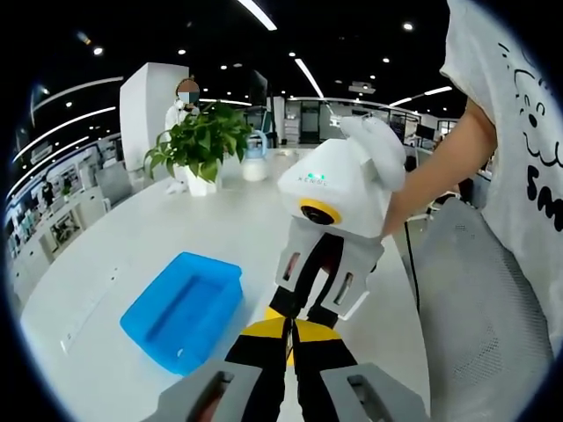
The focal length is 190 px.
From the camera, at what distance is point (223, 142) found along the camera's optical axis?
535 millimetres

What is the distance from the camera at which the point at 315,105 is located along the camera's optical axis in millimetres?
5019

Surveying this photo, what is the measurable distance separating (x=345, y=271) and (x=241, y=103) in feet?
18.444

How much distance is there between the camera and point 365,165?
9.7 cm

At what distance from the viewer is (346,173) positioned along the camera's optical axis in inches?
3.74

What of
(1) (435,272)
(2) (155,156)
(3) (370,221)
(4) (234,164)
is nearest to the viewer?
(3) (370,221)

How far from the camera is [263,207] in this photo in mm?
526

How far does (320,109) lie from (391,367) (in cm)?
639.0

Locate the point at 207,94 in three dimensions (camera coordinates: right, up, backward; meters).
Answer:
(-2.446, 3.821, -3.895)

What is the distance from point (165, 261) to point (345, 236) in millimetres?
369

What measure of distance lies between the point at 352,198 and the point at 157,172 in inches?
97.12

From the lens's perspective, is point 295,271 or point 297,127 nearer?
point 295,271

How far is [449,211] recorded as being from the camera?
0.240 m

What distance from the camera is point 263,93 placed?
1.687 metres

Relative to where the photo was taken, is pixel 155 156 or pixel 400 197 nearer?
pixel 400 197

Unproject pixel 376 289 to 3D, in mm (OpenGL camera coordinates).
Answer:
(136, -101, -270)

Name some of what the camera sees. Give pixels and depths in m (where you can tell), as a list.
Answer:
- potted plant [198, 149]
- container [186, 308]: 0.234 m

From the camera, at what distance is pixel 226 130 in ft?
1.712
